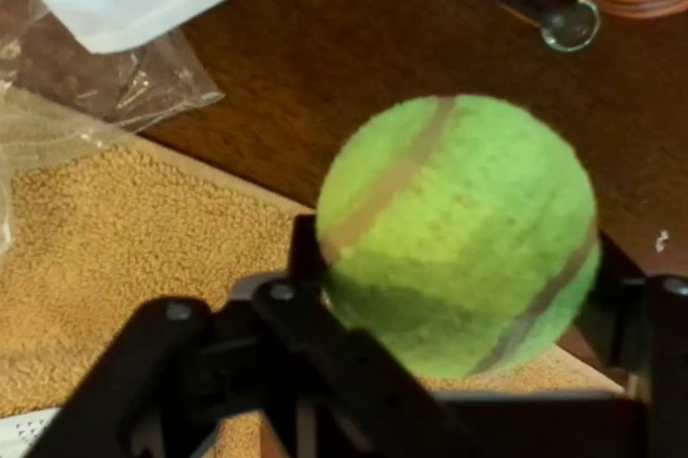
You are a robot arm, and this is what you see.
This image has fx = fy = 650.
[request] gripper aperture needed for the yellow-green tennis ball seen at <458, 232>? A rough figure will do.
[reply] Probably around 6cm.
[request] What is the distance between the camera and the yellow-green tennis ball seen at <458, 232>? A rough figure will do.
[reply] Estimated at 12cm.
